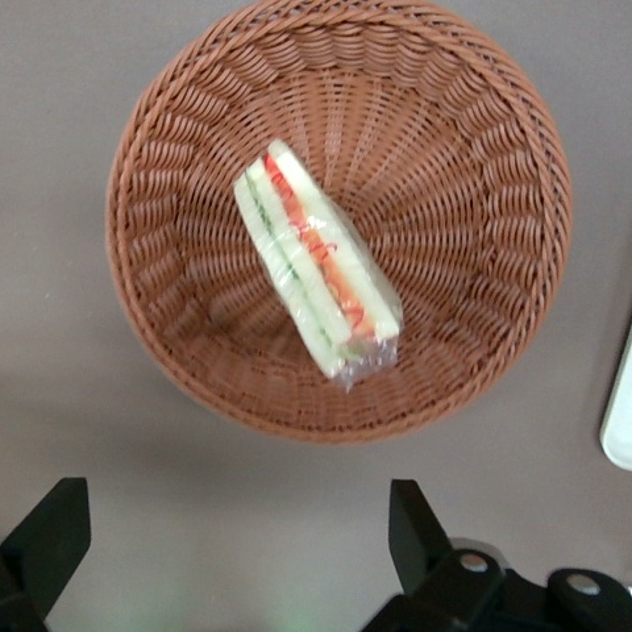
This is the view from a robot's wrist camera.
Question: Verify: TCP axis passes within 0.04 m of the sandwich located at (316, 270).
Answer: No.

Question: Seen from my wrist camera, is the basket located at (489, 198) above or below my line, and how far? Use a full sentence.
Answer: In the end effector frame, the vertical misalignment between the approach axis and the basket located at (489, 198) is 0.105 m up.

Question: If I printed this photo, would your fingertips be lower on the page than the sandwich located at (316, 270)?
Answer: Yes.

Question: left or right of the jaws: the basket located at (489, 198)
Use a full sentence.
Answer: Compared with the jaws, the basket located at (489, 198) is off to the right.

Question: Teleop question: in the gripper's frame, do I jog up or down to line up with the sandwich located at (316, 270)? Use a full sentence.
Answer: For pointing at the sandwich located at (316, 270), the required vertical shift in gripper coordinates is up.

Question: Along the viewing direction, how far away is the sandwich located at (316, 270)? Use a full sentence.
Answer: The sandwich located at (316, 270) has a depth from the camera of 0.286 m.

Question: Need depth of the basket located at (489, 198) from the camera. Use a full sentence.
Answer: From the viewpoint of this photo, the basket located at (489, 198) is 0.345 m away.

